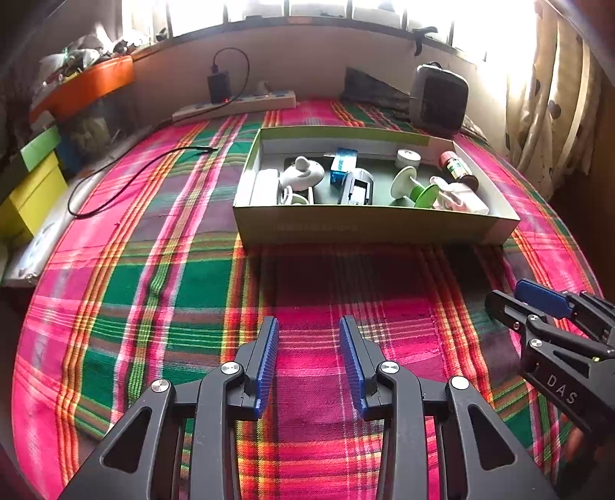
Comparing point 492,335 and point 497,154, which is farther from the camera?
point 497,154

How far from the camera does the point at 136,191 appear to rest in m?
0.22

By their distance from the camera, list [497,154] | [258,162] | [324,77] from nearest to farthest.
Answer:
1. [258,162]
2. [497,154]
3. [324,77]

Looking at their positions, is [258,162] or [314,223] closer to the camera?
[314,223]

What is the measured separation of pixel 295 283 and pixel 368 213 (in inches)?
2.50

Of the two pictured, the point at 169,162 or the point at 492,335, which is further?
the point at 169,162

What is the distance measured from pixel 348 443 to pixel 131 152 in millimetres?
503

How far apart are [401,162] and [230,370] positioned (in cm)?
24.7

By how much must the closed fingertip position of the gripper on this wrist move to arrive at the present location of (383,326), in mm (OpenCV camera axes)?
(45, 3, 0)

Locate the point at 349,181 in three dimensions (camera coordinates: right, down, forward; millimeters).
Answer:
(33, -64, 179)

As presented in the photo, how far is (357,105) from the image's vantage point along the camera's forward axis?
0.43 meters

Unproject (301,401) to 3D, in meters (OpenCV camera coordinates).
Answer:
(-0.003, 0.070, 0.105)

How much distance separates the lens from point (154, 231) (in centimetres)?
17.9

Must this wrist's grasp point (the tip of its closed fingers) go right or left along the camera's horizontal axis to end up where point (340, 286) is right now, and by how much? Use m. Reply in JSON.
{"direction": "right", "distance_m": 0.021}

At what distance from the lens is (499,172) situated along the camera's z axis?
0.28 metres

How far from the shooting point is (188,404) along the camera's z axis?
0.202 feet

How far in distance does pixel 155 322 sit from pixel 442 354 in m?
0.18

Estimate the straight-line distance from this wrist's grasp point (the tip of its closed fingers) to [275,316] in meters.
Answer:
0.02

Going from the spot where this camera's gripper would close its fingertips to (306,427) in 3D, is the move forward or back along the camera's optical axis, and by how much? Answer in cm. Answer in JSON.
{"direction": "back", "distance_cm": 3.5}

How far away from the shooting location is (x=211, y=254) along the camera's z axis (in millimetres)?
162

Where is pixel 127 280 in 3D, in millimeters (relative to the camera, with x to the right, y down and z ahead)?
(-142, 14, 147)

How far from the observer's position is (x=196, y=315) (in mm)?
133

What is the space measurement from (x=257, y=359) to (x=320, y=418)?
0.164 ft

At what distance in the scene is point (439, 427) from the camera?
0.06 meters

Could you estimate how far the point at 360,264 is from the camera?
0.520ft

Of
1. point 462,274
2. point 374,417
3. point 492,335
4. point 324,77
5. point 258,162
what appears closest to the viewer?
point 374,417

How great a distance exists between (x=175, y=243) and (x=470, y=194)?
0.882 ft
